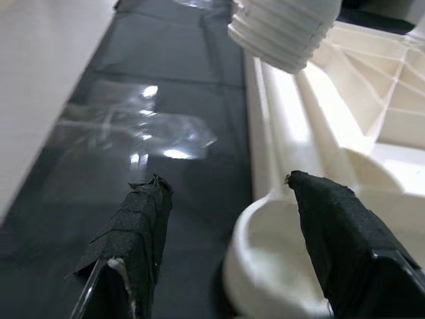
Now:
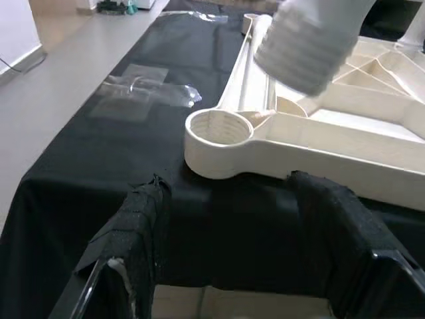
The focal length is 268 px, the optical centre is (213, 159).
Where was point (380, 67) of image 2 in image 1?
[413, 73]
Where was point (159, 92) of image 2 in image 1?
[151, 132]
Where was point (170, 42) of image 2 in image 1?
[148, 40]
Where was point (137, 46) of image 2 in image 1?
[103, 48]
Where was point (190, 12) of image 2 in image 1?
out of view
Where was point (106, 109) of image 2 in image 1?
[70, 180]
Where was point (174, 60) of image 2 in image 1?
[161, 70]
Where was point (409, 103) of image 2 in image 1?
out of view
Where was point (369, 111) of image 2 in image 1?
out of view
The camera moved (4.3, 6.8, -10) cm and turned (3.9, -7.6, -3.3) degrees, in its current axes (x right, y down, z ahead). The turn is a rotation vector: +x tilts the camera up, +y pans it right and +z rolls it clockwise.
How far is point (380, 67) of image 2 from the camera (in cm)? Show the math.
In image 1: (413, 73)
Lens distortion: too large to triangulate
Depth ≈ 40.5 cm
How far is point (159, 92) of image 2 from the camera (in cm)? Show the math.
In image 1: (151, 132)
Lens distortion: small
With the camera's turn undone = (151, 132) rotated by (-3.9, 7.6, 3.3) degrees = (189, 148)
Disparity in y = 148 − 92 = 56 px
Pixels from centre = 148 − 159 = -11 px
Depth = (focal length × move down − pixels from centre × move ahead) ÷ disparity = (268 × 6.8 − (-11) × (-10)) ÷ 56 = (1822.4 − 110) ÷ 56 = 1712.4 ÷ 56 = 30.6 cm
